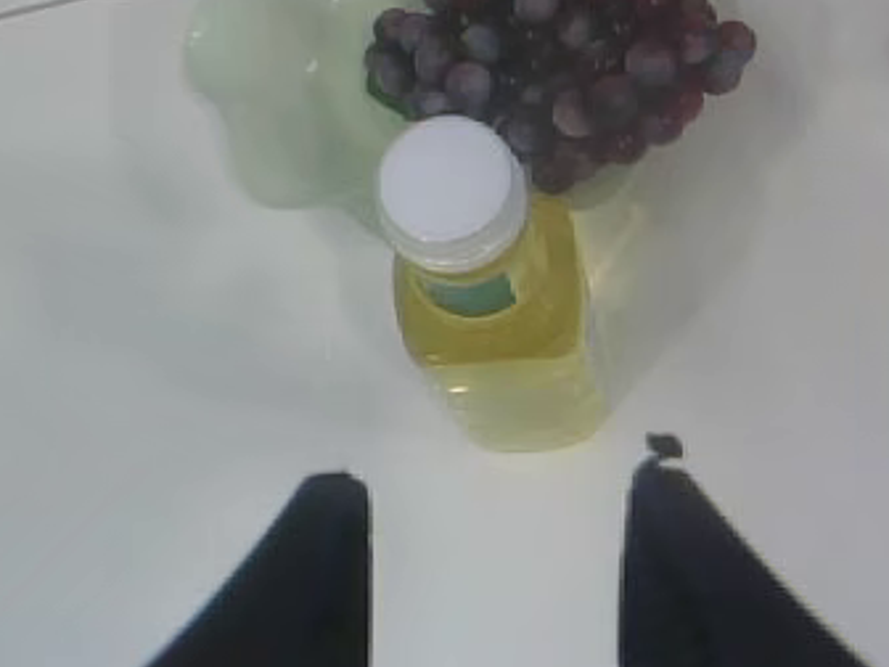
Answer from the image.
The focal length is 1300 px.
From the jaws, how far left or right is the grape at (x=564, y=51)? In metres, please. -> From here, 0.032 m right.
Along the approach direction, how far must the gripper still advance to reach the grape at (x=564, y=51)? In metres, please. -> About 0.405 m, forward only.
